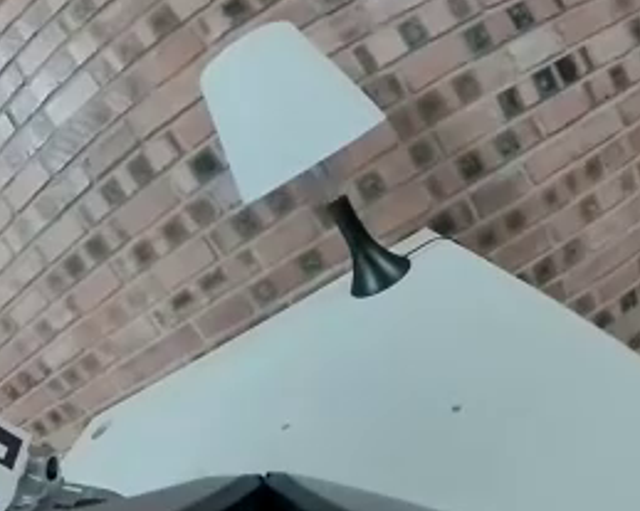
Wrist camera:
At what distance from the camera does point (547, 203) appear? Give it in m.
Roughly 0.650 m.
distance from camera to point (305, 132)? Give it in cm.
Estimated at 40.3 cm.
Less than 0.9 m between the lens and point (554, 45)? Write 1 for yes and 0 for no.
1
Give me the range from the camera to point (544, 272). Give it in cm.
Maybe 68.0 cm.
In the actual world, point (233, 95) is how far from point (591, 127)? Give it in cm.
I get 64.1 cm.
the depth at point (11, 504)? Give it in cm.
Estimated at 13.8 cm.
